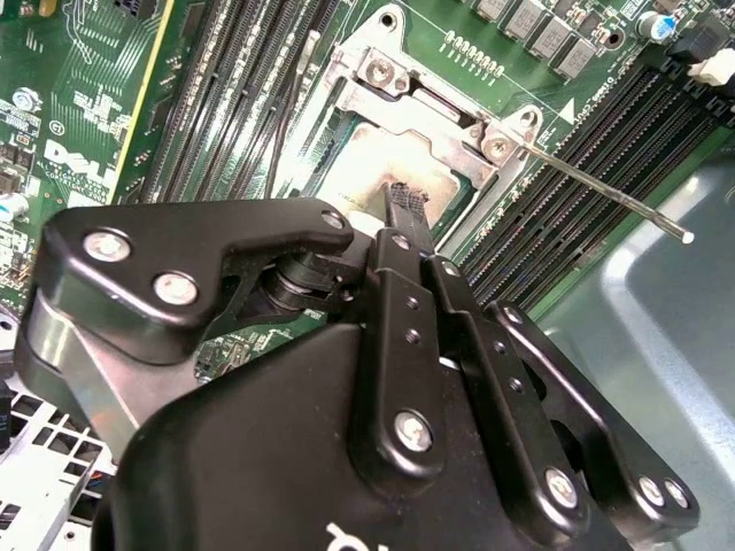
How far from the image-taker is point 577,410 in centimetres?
10.5

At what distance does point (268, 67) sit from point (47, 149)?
88mm

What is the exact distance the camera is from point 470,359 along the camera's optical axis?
97mm

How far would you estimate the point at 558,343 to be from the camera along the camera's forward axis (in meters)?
0.18

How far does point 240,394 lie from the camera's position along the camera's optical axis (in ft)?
0.21

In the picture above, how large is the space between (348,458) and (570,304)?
0.15 m

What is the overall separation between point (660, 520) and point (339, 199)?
12.4cm

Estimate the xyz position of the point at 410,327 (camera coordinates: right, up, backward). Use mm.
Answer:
(9, -11, -90)

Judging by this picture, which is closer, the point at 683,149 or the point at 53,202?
the point at 683,149

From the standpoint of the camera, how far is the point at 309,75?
0.476ft

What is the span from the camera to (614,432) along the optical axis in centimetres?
9.8

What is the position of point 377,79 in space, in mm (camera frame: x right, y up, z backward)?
(4, 61, -142)

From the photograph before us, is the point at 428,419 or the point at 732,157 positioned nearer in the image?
the point at 428,419

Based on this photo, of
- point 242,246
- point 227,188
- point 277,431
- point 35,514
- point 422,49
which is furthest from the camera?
point 35,514

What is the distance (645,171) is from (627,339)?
0.194 ft

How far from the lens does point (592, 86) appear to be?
5.73 inches

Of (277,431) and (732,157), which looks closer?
(277,431)

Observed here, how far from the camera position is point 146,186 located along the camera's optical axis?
0.534ft

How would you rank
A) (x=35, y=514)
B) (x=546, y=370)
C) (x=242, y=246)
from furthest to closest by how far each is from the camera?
(x=35, y=514) > (x=546, y=370) > (x=242, y=246)

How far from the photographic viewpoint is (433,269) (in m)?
0.13

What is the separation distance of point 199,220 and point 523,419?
71 millimetres

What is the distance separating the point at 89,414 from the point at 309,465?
3.7cm

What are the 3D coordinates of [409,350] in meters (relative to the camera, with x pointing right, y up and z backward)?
(0.008, -0.014, -0.083)
